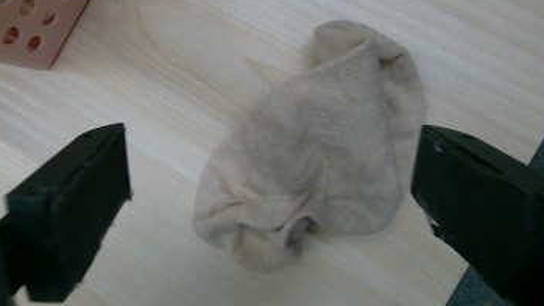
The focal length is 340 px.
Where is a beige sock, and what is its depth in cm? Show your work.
Position in the image: (314, 163)
Edges: (239, 261), (409, 57)
Size in the image = sqrt((409 - 239)**2 + (261 - 57)**2) = 266 px
Physical size ~ 13.3 cm
Depth = focal length * physical size / size in the image = 340 * 13.3 / 266 = 17.0 cm
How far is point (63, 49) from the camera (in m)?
0.19
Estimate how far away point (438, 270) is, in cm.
16.6
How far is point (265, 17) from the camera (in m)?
0.18
